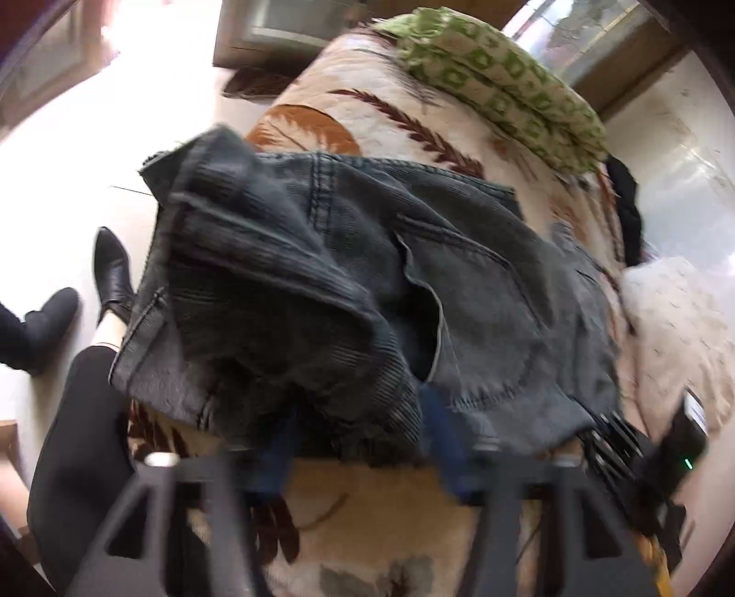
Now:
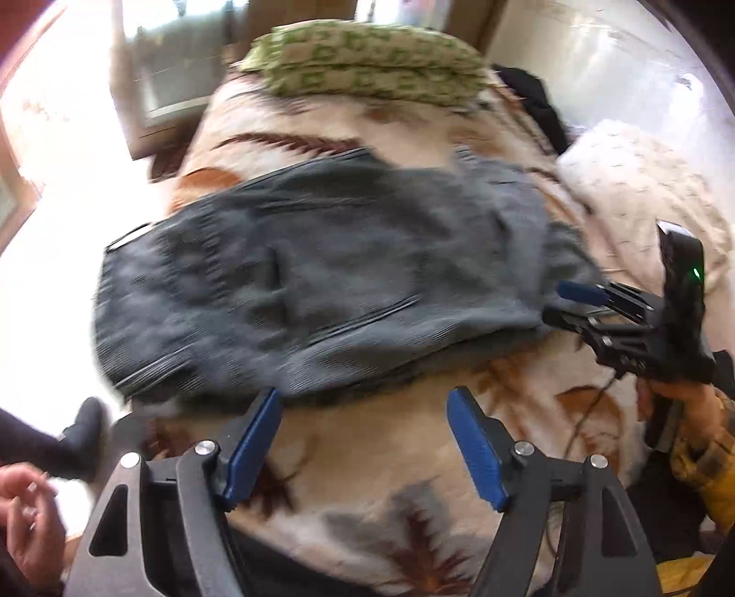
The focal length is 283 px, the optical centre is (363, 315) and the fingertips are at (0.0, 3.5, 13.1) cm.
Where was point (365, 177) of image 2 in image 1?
[508, 230]
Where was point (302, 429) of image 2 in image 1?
[337, 483]
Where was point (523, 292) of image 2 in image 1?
[573, 398]
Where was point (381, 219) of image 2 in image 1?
[511, 286]
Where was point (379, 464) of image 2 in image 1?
[393, 533]
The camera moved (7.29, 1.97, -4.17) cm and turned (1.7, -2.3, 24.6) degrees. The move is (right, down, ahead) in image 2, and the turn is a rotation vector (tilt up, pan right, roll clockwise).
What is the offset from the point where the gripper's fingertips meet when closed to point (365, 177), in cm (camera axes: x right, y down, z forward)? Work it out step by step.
Match in image 1: (508, 230)
Lens distortion: too large to triangulate
Depth ≈ 24.3 cm
Right of the camera ≈ 0.3 cm
Down from the camera ≈ -13.0 cm
Offset = (right, down, depth) - fingertips = (0.3, -13.0, 24.3) - (0.0, 3.5, 13.1) = (0.3, -16.5, 11.2) cm
Between the fingers? no
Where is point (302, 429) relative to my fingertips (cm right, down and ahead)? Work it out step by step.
Match in image 1: (337, 483)
Lens distortion: too large to triangulate
Depth ≈ 18.1 cm
Right of the camera ≈ -4.2 cm
Down from the camera ≈ 7.9 cm
Offset = (right, down, depth) - fingertips = (-4.2, 7.9, 18.1) - (0.0, 3.5, 13.1) = (-4.2, 4.4, 5.0) cm
Between the fingers? no
